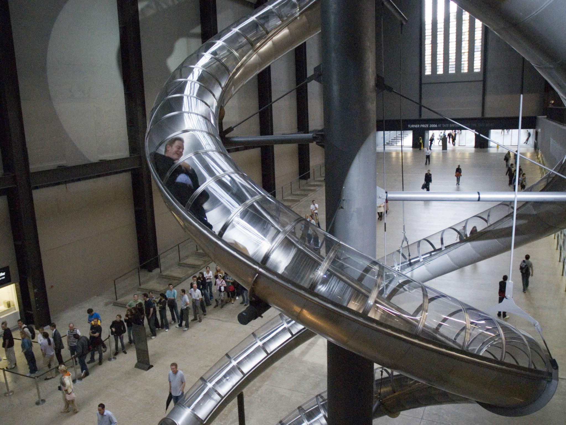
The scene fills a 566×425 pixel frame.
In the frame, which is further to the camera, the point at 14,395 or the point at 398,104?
the point at 398,104

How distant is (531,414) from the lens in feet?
31.7

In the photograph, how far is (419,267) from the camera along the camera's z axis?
10.3 metres

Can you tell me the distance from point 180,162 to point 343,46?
2.47m

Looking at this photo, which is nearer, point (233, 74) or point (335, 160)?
point (335, 160)

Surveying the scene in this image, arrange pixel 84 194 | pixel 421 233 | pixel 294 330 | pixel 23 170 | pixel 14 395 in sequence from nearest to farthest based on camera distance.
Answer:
pixel 294 330 < pixel 14 395 < pixel 23 170 < pixel 84 194 < pixel 421 233

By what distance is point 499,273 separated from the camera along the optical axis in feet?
55.5

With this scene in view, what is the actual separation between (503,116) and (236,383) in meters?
28.8

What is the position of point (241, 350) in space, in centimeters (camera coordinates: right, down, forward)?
(-76, 252, 880)

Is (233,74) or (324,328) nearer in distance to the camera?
(324,328)

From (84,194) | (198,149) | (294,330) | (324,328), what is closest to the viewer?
(324,328)

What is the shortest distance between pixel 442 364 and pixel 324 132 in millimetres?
3353

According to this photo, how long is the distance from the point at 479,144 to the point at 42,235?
3945 centimetres

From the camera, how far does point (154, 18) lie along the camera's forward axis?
19.7 m

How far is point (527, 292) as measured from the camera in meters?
15.1

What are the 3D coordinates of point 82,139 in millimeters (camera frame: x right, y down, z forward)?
(-6976, -2553, 16766)

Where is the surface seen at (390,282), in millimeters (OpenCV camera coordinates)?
(1164, 752, 5211)

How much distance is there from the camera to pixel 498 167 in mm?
32562

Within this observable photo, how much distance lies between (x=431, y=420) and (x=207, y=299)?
334 inches

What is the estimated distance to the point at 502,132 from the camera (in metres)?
51.0

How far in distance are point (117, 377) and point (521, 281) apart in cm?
1283

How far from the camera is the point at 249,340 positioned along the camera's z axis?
9.03 metres

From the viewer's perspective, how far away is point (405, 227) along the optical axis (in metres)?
21.9
